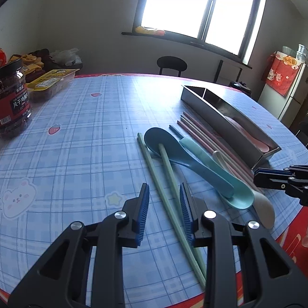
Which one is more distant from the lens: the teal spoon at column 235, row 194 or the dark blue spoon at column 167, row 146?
The dark blue spoon.
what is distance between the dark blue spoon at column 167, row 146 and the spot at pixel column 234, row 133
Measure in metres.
Approximately 0.136 meters.
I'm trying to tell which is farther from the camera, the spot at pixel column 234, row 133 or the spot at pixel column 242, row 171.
The spot at pixel column 234, row 133.
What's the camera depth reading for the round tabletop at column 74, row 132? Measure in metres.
Approximately 0.219 meters.
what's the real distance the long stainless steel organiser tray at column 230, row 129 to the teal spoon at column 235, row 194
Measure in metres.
Approximately 0.134 meters.
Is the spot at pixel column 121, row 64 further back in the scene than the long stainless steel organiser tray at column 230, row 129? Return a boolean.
True
